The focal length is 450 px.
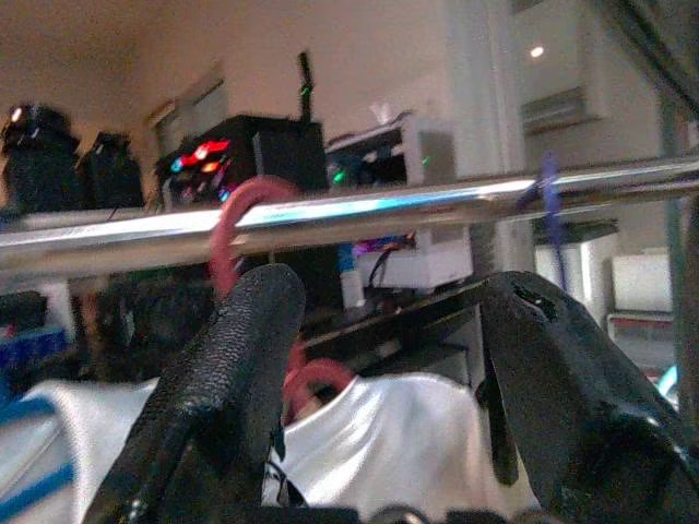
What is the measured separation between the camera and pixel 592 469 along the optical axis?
65 millimetres

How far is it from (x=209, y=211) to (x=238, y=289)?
121 mm

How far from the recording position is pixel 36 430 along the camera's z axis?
0.581 ft

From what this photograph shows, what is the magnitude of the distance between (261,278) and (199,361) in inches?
1.11

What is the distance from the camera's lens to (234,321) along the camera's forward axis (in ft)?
0.240

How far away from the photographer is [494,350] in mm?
98

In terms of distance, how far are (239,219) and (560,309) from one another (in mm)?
152

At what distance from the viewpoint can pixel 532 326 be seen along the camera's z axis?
0.077 m

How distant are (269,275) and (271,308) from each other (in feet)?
0.047

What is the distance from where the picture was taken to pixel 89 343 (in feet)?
3.131

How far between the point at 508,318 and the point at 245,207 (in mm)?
142

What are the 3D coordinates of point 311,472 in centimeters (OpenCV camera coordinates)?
(-2.5, 12.2, 25.6)

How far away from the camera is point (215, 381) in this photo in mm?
63

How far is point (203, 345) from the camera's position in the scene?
0.069m

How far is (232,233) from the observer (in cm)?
19.8

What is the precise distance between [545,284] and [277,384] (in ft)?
0.181

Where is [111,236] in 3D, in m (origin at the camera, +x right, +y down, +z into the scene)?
(-0.101, -0.010, 0.183)

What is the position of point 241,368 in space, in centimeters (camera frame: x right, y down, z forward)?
(-1.7, 1.6, 6.6)
